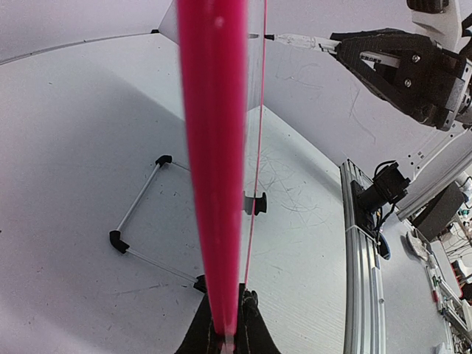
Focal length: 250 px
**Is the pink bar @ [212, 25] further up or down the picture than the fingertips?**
up

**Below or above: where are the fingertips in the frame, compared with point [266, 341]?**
above

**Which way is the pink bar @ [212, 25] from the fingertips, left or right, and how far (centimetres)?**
left: 0.2

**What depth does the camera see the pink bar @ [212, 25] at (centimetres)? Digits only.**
2.7

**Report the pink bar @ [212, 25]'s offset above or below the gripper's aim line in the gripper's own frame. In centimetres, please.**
up: 9.1

